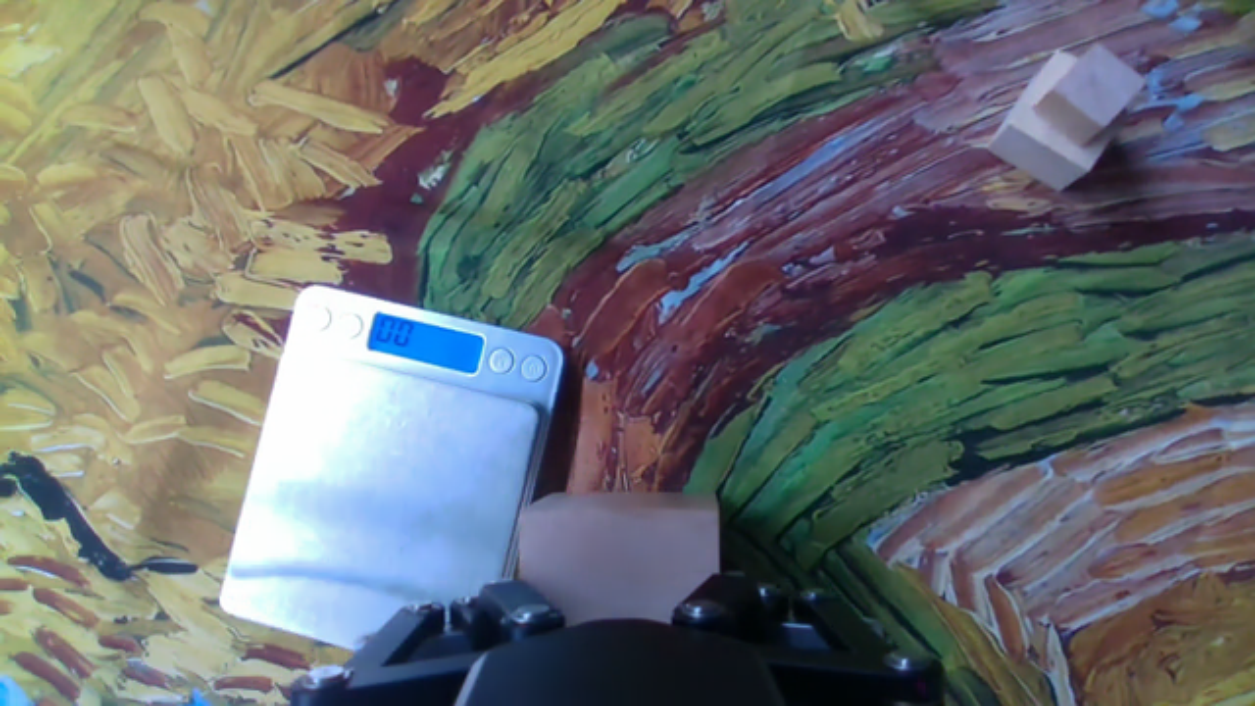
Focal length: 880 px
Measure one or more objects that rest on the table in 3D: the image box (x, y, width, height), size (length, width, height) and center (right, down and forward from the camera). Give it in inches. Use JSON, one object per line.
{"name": "light wooden block", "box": [988, 53, 124, 137], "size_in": [1.2, 1.1, 1.2], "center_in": [5.6, -2.9, 11.6]}

